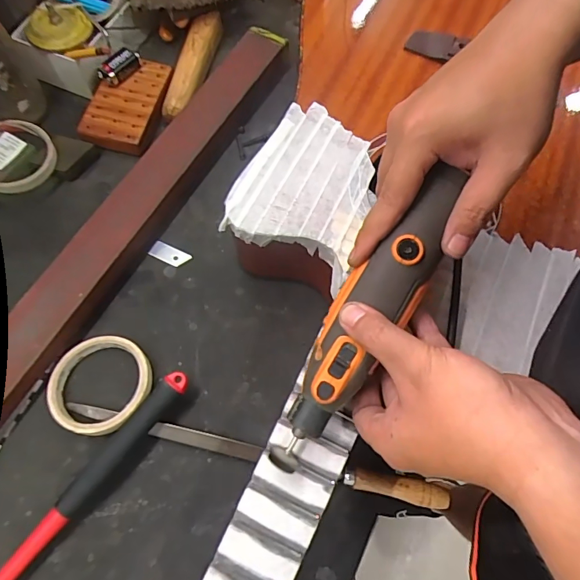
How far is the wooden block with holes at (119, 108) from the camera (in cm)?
51.2
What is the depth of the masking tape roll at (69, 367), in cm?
39.6
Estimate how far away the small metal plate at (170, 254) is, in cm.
46.2
